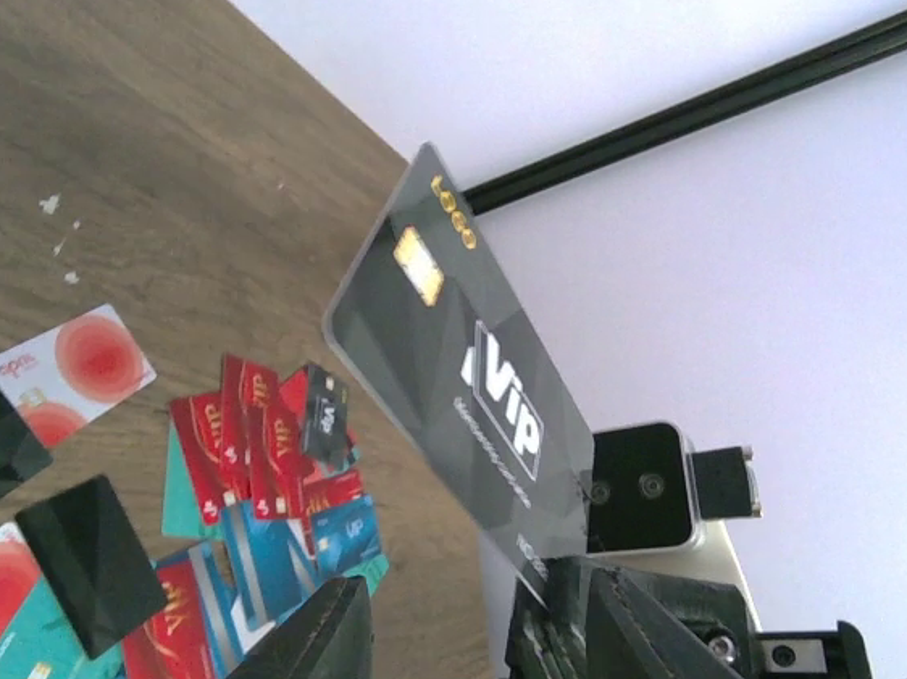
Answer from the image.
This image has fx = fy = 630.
The distance separating the teal card at (181, 515) from the fingertips is 360 mm.
The along-axis distance from the fingertips to the black credit card at (428, 324) works out to 23 mm.
Lining my fingers up with the red circle at (99, 354) takes a sideways move of 226 mm left.
